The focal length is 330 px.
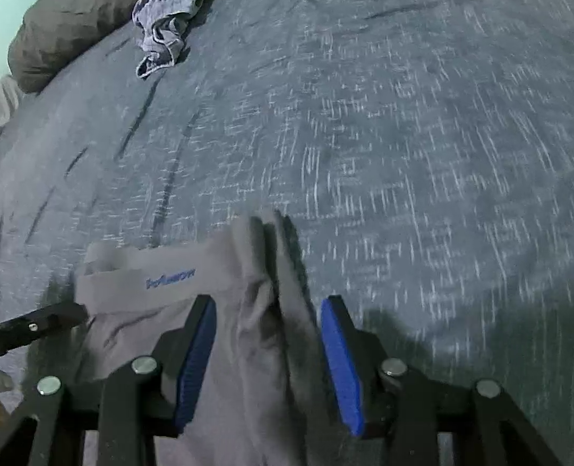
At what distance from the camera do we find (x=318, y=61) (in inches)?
9.76

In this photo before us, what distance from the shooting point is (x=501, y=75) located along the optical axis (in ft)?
0.56

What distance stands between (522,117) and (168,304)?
0.25 meters

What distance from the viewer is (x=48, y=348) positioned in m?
0.21

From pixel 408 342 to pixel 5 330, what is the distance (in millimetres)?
230

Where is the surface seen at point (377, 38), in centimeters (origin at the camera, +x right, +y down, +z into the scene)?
(7.8, -16.2, 23.3)

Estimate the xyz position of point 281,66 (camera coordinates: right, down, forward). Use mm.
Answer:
(-4, -149, 266)

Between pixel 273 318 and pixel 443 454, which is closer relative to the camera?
pixel 443 454

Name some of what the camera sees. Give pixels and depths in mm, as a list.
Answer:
- crumpled blue-grey garment (163, 22): 377 mm

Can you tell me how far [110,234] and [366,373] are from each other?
0.25m

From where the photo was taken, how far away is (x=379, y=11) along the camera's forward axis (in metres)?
0.25

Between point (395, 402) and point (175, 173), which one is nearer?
point (395, 402)

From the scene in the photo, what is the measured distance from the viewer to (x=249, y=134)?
0.24 metres

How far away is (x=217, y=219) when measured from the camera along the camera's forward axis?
8.27 inches

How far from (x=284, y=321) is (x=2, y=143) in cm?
112.3

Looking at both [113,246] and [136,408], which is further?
[113,246]

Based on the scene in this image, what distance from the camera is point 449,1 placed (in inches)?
8.67

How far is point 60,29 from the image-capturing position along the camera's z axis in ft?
1.90
